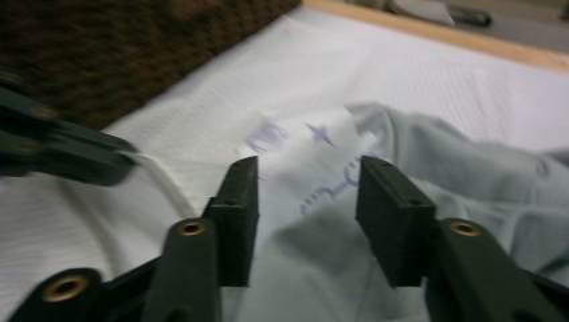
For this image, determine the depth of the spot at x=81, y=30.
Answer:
Maybe 7.7 inches.
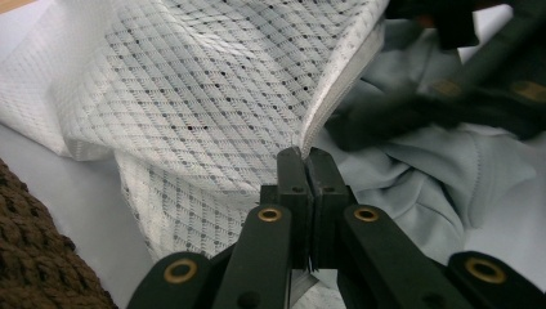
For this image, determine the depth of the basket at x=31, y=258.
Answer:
Maybe 4.5 inches.
